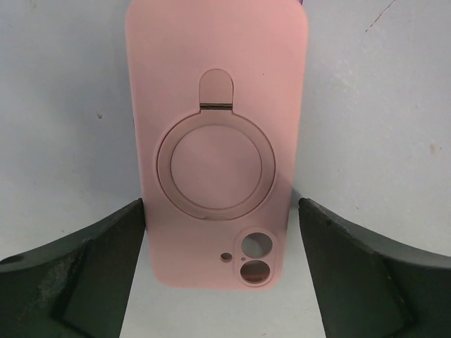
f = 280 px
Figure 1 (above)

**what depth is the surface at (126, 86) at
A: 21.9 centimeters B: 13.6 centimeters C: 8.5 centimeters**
B: 13.6 centimeters

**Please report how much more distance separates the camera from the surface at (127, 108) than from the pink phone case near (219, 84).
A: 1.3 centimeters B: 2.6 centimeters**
B: 2.6 centimeters

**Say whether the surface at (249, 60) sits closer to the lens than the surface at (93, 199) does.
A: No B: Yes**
B: Yes

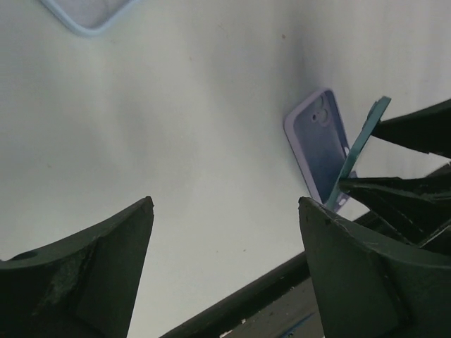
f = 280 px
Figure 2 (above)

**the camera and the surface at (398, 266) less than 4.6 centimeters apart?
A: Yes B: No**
B: No

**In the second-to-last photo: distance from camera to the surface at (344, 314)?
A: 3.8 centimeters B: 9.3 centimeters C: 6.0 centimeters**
B: 9.3 centimeters

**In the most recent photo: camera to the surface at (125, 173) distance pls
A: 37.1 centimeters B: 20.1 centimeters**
B: 20.1 centimeters

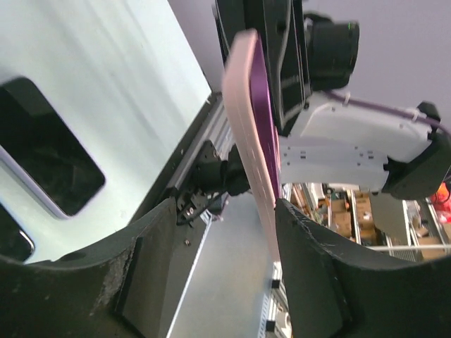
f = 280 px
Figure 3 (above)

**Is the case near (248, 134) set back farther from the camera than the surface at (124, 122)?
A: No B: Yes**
A: No

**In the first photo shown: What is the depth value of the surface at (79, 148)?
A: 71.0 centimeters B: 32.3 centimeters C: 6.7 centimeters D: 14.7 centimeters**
D: 14.7 centimeters

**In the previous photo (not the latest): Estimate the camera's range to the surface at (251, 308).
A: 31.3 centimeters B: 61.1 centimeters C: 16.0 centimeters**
A: 31.3 centimeters

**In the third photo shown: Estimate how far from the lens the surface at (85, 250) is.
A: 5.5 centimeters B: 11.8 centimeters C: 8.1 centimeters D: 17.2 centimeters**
C: 8.1 centimeters

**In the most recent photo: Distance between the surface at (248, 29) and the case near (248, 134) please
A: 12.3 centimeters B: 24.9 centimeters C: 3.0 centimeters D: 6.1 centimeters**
A: 12.3 centimeters

